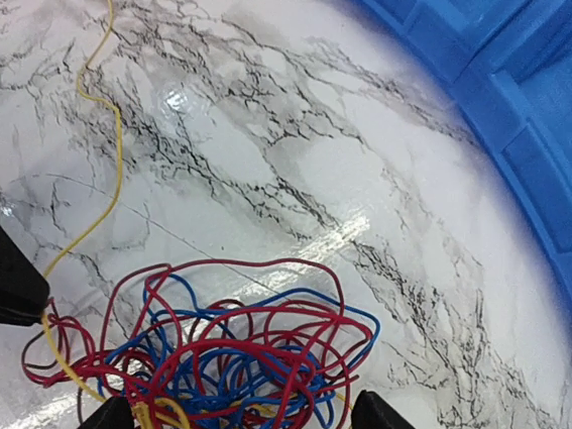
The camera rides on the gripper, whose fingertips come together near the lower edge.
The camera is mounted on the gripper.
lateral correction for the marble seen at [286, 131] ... right
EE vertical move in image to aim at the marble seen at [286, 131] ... up
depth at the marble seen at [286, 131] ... 18.0 cm
